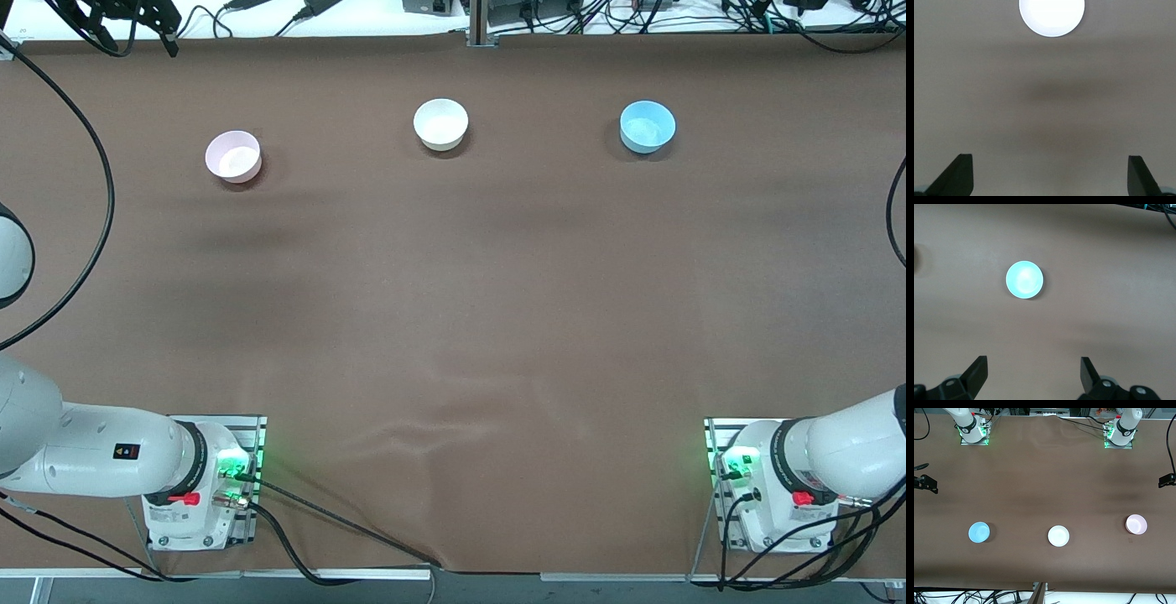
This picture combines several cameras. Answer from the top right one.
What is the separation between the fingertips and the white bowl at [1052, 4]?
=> 39.3 cm.
